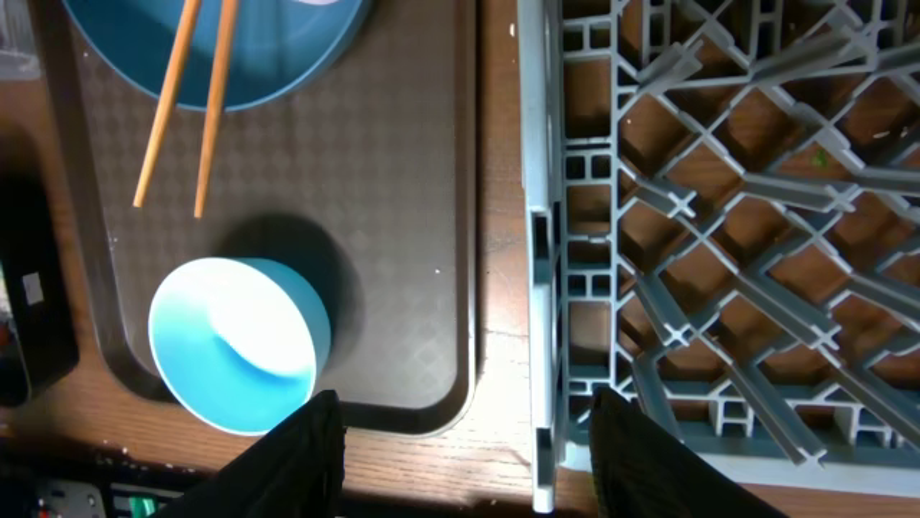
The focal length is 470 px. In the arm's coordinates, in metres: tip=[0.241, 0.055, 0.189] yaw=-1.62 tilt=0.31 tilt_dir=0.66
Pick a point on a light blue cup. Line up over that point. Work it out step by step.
Light blue cup: pixel (237, 325)
Spot straight below the gripper: (523, 251)
Offset right in the picture ≈ -0.205 m
Offset up in the picture ≈ -0.063 m
Picture right, in the arm's axes = (cos(yaw), sin(yaw)) = (cos(-1.62), sin(-1.62)) = (-0.049, -0.999)
Picture up, in the arm's axes = (-sin(yaw), cos(yaw)) = (0.999, -0.049)
Move = offset right * picture right + offset up * picture up = -0.205 * (-0.049, -0.999) + (-0.063) * (0.999, -0.049) = (-0.053, 0.208) m
New position = tip + move = (0.241, 0.055) + (-0.053, 0.208) = (0.188, 0.263) m
Distance to move = sqrt((-0.053)^2 + 0.208^2) = 0.215 m
Lined up already (within 0.02 m)? 0.215 >= 0.02, so no
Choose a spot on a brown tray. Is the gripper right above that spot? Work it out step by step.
Brown tray: pixel (342, 173)
Spot straight below the gripper: (523, 251)
Offset right in the picture ≈ -0.116 m
Offset up in the picture ≈ 0.046 m
Picture right, in the arm's axes = (cos(yaw), sin(yaw)) = (cos(-1.62), sin(-1.62)) = (-0.049, -0.999)
Picture up, in the arm's axes = (-sin(yaw), cos(yaw)) = (0.999, -0.049)
Move = offset right * picture right + offset up * picture up = -0.116 * (-0.049, -0.999) + 0.046 * (0.999, -0.049) = (0.052, 0.114) m
New position = tip + move = (0.241, 0.055) + (0.052, 0.114) = (0.293, 0.169) m
Distance to move = sqrt(0.052^2 + 0.114^2) = 0.125 m
Lined up (within 0.02 m)? 0.125 >= 0.02, so no
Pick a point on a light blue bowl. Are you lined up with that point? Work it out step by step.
Light blue bowl: pixel (292, 36)
Spot straight below the gripper: (523, 251)
Offset right in the picture ≈ -0.144 m
Offset up in the picture ≈ 0.129 m
Picture right, in the arm's axes = (cos(yaw), sin(yaw)) = (cos(-1.62), sin(-1.62)) = (-0.049, -0.999)
Picture up, in the arm's axes = (-sin(yaw), cos(yaw)) = (0.999, -0.049)
Move = offset right * picture right + offset up * picture up = -0.144 * (-0.049, -0.999) + 0.129 * (0.999, -0.049) = (0.136, 0.138) m
New position = tip + move = (0.241, 0.055) + (0.136, 0.138) = (0.377, 0.193) m
Distance to move = sqrt(0.136^2 + 0.138^2) = 0.194 m
Lined up (within 0.02 m)? 0.194 >= 0.02, so no
